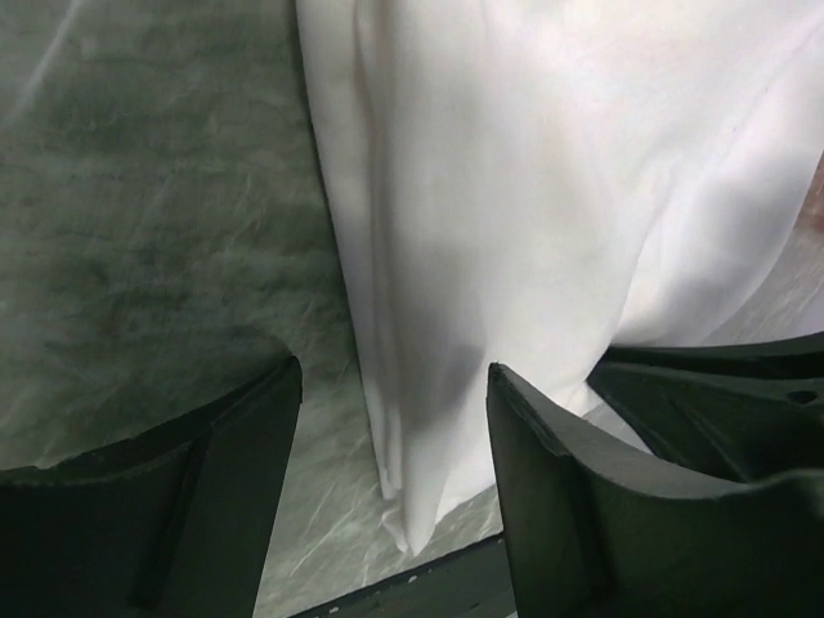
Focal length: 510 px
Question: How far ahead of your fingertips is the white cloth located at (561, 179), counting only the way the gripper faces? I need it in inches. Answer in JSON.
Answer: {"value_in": 2.0}

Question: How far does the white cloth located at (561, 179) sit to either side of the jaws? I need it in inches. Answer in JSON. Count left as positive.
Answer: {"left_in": -2.1}

